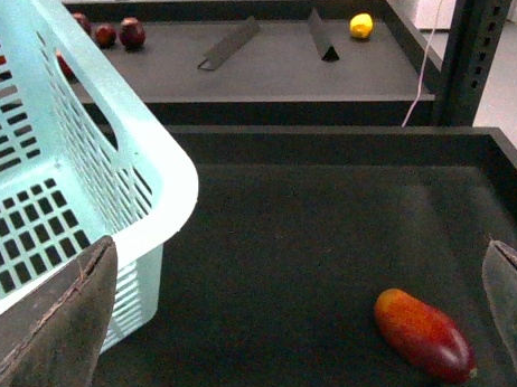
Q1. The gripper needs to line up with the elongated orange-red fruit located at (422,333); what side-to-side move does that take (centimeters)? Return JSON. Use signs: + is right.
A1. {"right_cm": 16.1}

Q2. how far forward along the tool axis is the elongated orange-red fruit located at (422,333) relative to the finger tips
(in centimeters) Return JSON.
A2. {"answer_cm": 23.9}

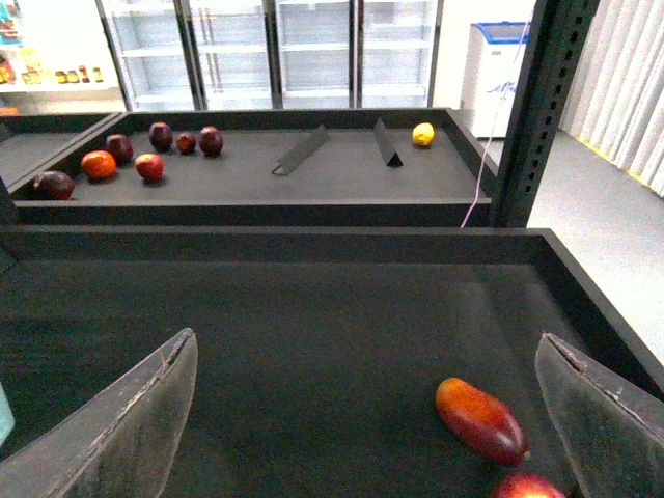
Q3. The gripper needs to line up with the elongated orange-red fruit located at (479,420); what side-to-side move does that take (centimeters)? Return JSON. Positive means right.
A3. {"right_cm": 16.4}

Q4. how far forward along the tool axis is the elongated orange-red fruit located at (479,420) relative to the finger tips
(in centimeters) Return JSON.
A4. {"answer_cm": 24.3}

